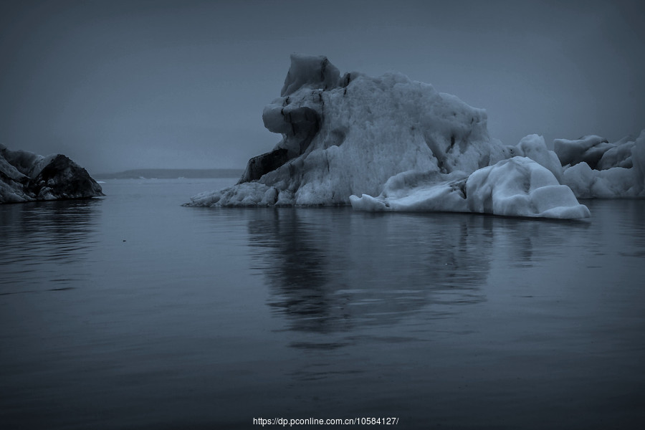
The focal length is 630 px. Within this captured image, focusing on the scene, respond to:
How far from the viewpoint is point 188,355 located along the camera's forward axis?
5.68 m

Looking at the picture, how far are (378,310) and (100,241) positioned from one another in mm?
11369

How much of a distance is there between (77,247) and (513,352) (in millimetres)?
12265

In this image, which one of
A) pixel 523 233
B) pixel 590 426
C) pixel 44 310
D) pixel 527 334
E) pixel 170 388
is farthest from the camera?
pixel 523 233

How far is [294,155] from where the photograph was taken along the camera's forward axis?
36.6m

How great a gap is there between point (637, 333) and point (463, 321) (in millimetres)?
1692

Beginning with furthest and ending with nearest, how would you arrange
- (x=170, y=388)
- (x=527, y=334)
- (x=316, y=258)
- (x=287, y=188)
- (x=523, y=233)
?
(x=287, y=188) → (x=523, y=233) → (x=316, y=258) → (x=527, y=334) → (x=170, y=388)

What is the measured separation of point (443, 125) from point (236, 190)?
11.3 metres

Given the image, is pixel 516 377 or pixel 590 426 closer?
pixel 590 426

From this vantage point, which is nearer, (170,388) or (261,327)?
(170,388)

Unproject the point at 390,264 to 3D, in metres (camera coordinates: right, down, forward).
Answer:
(1.24, 0.89, 11.50)

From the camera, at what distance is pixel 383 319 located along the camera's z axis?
696cm

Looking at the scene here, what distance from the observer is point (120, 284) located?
32.2ft

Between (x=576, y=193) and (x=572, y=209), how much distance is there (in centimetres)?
1939

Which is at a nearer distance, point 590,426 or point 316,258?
point 590,426

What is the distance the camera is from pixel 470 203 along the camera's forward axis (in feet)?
84.6

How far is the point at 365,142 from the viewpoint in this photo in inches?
1246

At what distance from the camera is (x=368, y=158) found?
31406 mm

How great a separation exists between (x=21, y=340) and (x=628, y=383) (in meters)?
5.55

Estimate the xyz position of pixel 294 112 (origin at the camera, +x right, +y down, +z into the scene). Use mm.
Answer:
(-1498, -5444, 33531)

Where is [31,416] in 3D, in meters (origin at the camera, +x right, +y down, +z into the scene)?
(-1.98, 1.37, 4.31)

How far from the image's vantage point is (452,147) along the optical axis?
1256 inches

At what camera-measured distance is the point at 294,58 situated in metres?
36.8
